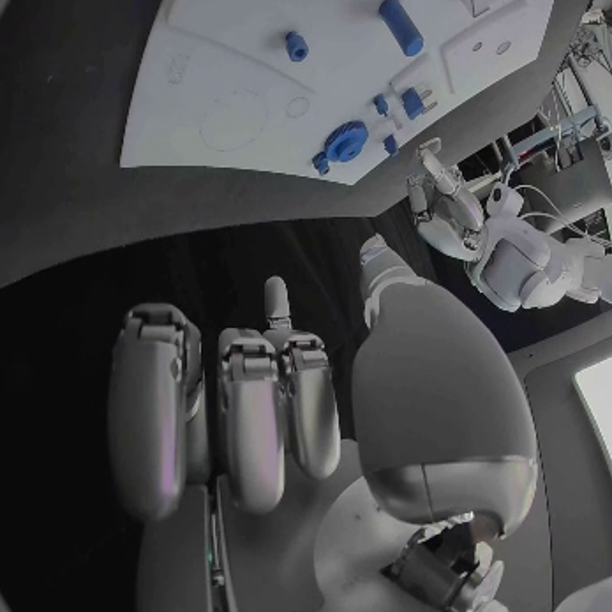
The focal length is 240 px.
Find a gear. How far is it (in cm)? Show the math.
Position in the image: (343, 143)
Edges: (328, 160), (364, 124)
Apparent size = √((364 − 328)² + (160 − 124)²) = 51 px
Real size ≈ 6.1 cm
Distance from the camera = focal length × real size ÷ apparent size = 240 × 6.1 ÷ 51 = 28.7 cm
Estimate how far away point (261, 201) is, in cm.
34.1
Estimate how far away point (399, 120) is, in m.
0.278
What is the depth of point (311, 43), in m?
0.125
